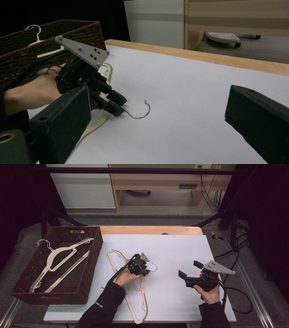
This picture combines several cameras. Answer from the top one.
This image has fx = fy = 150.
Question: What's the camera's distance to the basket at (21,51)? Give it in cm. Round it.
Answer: It's roughly 36 centimeters from the lens.

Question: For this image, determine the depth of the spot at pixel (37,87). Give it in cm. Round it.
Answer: It's 26 centimeters away.

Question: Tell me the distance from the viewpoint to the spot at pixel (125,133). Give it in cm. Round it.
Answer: It's 27 centimeters away.

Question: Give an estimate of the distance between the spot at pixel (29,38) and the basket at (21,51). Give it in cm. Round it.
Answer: Roughly 27 centimeters in a straight line.

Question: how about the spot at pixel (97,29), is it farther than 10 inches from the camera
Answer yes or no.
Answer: Yes.

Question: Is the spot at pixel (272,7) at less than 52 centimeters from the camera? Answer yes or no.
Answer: No.

